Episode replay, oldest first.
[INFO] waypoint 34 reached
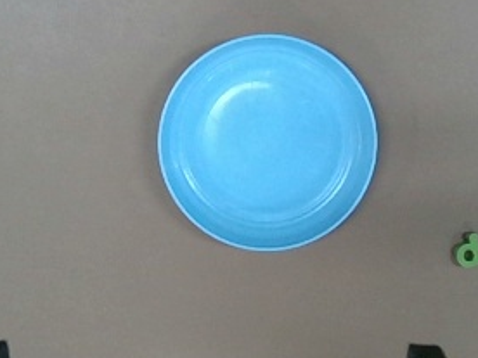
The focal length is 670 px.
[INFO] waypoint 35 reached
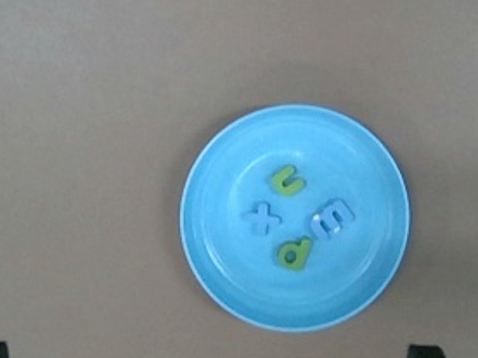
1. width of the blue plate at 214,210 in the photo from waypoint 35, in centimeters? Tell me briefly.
Maybe 20.0 centimetres.
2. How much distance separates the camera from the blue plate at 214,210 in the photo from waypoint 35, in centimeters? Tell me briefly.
I'd say 60.1 centimetres.
